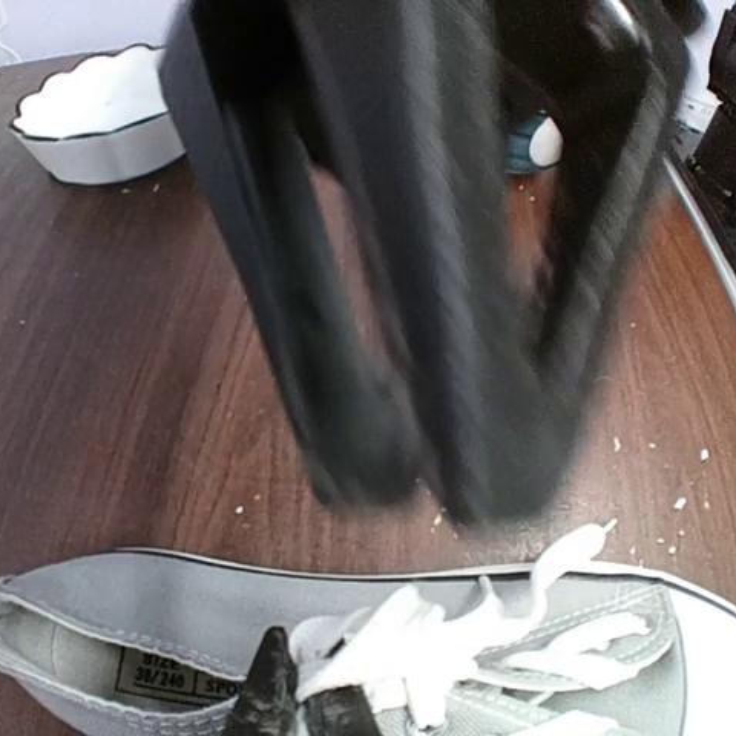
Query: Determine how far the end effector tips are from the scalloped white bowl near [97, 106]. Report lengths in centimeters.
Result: Around 36.2 cm to the scalloped white bowl near [97, 106].
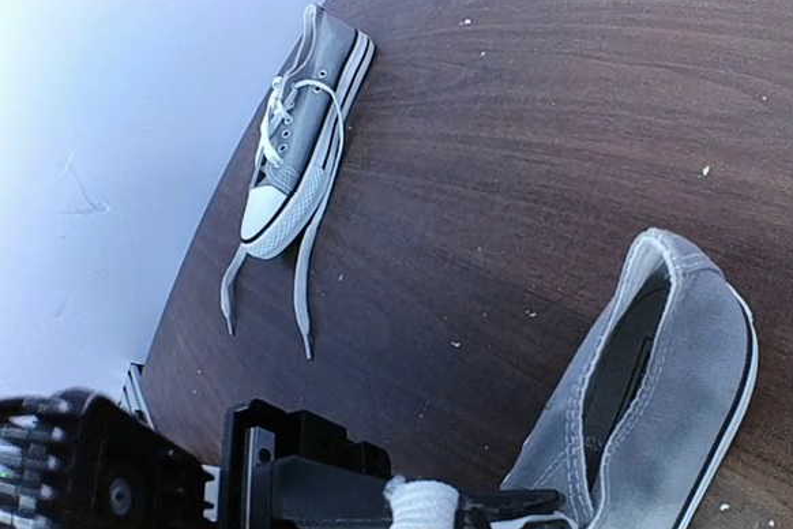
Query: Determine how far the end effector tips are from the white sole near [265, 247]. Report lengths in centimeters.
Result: Around 32.2 cm to the white sole near [265, 247].
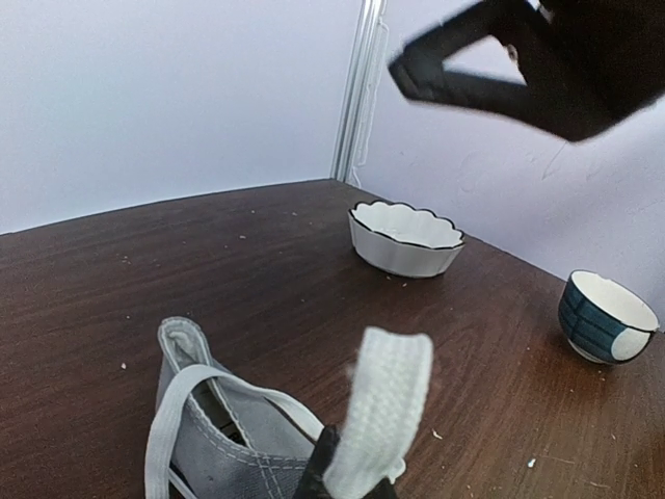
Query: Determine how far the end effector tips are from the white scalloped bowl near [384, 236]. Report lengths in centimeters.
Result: Around 27.3 cm to the white scalloped bowl near [384, 236].
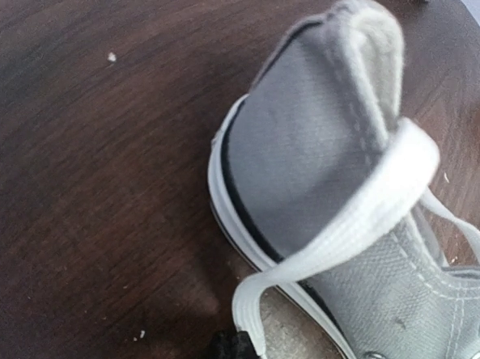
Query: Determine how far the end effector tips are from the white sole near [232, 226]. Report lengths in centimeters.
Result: Around 4.7 cm to the white sole near [232, 226].
